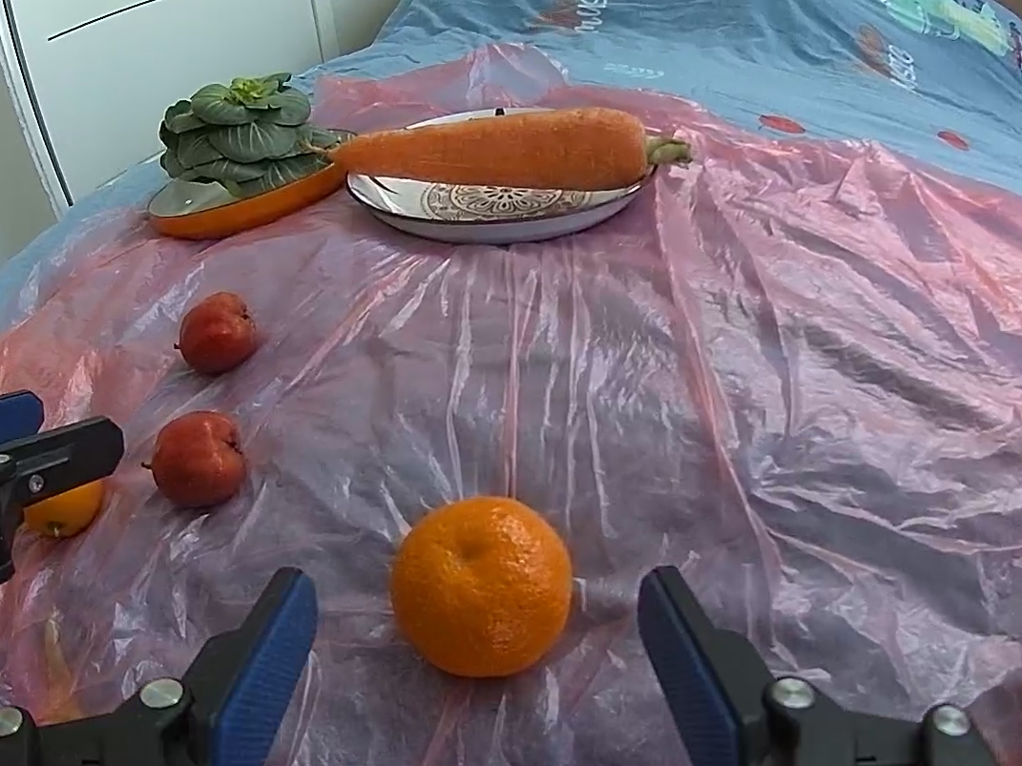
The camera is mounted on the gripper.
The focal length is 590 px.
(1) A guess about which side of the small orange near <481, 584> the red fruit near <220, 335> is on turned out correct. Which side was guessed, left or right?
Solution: Left
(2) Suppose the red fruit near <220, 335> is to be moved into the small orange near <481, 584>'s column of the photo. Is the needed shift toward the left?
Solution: No
